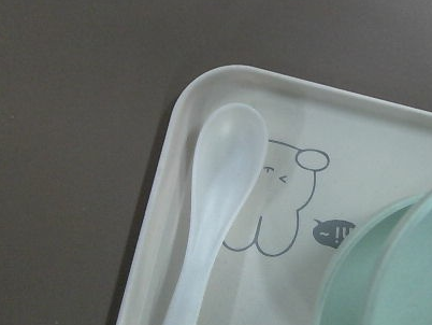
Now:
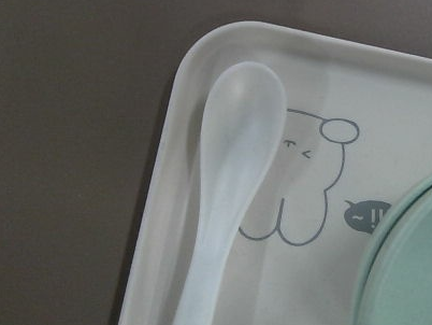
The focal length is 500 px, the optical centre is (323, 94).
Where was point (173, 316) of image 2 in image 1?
[164, 314]
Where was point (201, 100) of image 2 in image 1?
[194, 131]
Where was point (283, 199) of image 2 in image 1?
[261, 217]
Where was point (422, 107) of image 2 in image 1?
[383, 141]
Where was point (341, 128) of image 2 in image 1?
[313, 157]
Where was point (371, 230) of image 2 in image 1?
[335, 245]
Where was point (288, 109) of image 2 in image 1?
[269, 140]
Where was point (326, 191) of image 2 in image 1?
[298, 210]
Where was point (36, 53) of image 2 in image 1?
[51, 84]
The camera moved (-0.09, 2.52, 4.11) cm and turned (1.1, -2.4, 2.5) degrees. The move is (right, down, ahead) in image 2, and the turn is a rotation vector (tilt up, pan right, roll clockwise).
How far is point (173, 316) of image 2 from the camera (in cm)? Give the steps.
Match in image 1: (164, 314)
Lens distortion: small
Corrected for the turn = (164, 314) rotated by (-1.1, 2.4, -2.5) degrees = (195, 329)
Disparity in x = 195 - 173 = 22 px
Pixels from centre = 195 - 323 = -128 px
Depth = (focal length * move right - pixels from centre * move ahead) / disparity = (500 * (-0.09) - (-128) * 4.11) / 22 = (-45 - (-526.08)) / 22 = 481.08 / 22 = 21.9 cm
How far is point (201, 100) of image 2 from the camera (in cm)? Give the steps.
Match in image 1: (194, 131)
Lens distortion: small
Corrected for the turn = (194, 131) rotated by (-1.1, 2.4, -2.5) degrees = (218, 145)
Disparity in y = 145 - 100 = 45 px
Pixels from centre = 145 - 94 = 51 px
Depth = (focal length * move down - pixels from centre * move ahead) / disparity = (500 * 2.52 - 51 * 4.11) / 45 = (1260 - 209.61) / 45 = 1050.39 / 45 = 23.3 cm
